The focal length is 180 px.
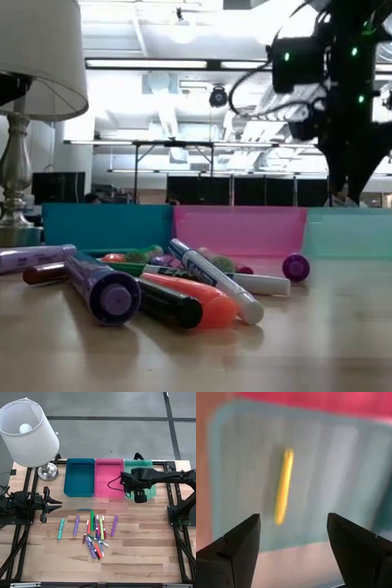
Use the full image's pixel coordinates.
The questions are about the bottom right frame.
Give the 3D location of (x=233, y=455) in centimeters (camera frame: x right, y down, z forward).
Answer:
(-5.8, -3.2, 16.3)

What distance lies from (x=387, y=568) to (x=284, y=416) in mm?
152

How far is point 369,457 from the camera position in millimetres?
243

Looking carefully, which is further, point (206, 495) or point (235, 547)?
point (206, 495)

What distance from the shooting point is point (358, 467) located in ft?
0.80

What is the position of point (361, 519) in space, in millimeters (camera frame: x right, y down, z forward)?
(110, 48, 296)

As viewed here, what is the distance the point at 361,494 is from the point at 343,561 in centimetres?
19.9

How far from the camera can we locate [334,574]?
1.102 feet

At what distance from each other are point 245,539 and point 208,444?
0.373ft

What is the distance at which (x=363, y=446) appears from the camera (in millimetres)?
230

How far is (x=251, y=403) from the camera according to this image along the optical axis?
5.97 inches

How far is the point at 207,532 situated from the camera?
185 mm

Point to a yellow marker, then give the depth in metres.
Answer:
(284, 485), 0.197 metres

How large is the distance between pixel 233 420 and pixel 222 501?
8.1 cm

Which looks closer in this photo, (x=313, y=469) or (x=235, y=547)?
(x=235, y=547)

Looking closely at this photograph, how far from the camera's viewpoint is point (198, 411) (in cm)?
13.7

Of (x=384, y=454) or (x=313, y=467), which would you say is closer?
(x=313, y=467)

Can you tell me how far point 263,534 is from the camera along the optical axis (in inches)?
8.69
